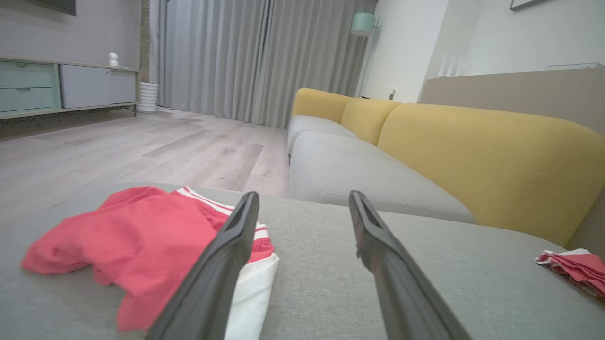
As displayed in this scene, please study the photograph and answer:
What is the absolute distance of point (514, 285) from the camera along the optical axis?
1.058 ft

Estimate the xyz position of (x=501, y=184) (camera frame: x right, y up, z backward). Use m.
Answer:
(0.634, -0.009, -0.721)

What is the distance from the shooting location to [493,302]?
0.28m

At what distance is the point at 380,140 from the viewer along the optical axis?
1694 millimetres

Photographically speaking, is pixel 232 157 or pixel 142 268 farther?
pixel 232 157

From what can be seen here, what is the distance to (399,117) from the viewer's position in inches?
58.80

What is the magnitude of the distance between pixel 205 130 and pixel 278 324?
2.68m

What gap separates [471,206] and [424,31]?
179.7cm

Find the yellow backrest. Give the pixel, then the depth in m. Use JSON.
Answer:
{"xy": [472, 156], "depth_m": 0.849}

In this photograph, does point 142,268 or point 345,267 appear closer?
point 142,268

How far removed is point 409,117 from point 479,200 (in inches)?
28.92

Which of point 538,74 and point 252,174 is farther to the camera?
point 252,174

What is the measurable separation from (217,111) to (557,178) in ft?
12.29

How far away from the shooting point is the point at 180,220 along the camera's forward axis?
255mm

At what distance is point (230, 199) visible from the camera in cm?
43.1

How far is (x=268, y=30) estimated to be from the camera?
3.25 m

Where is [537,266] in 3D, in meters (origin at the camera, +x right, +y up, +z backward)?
(0.417, -0.152, -0.392)

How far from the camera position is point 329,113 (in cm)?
282.8
